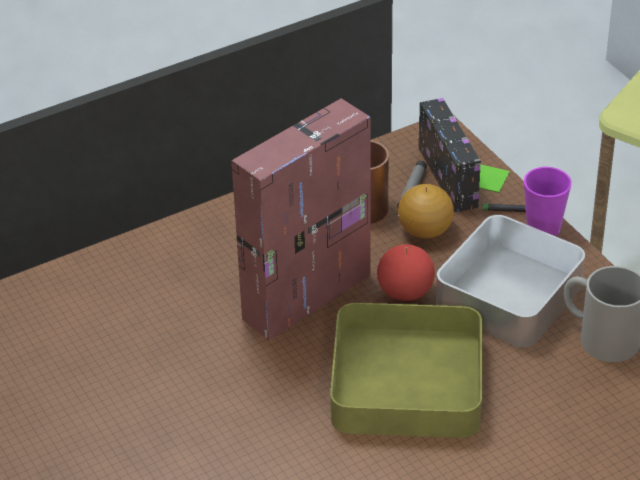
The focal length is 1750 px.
range the tile at (492,178) to the pen at (504,207): 8 centimeters.
the cup at (546,198) ↔ the spot at (593,354) distance: 25 centimeters.
the pen at (504,207) distance to camera: 264 centimeters.
sensor-to-cup at (546,198) distance: 253 centimeters.
camera range to the tile at (492,178): 270 centimeters.
the bin at (511,278) depth: 253 centimeters.
the bin at (511,278) to the spot at (386,122) straight line: 62 centimeters.
